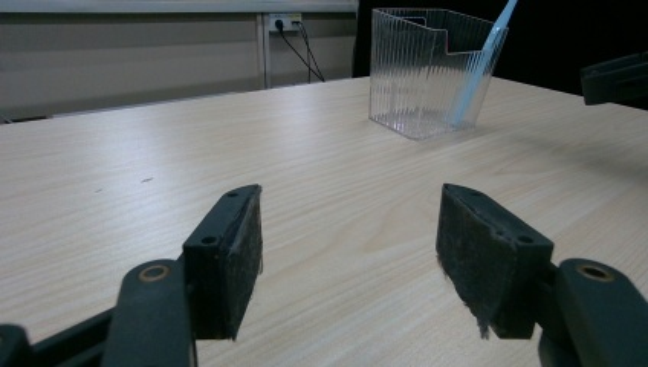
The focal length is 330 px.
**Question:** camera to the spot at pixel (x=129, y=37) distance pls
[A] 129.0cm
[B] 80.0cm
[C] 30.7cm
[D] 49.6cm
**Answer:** [A]

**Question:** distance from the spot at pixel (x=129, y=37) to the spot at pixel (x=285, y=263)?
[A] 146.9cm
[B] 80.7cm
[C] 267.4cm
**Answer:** [A]

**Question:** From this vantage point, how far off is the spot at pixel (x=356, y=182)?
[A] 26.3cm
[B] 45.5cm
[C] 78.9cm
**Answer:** [A]

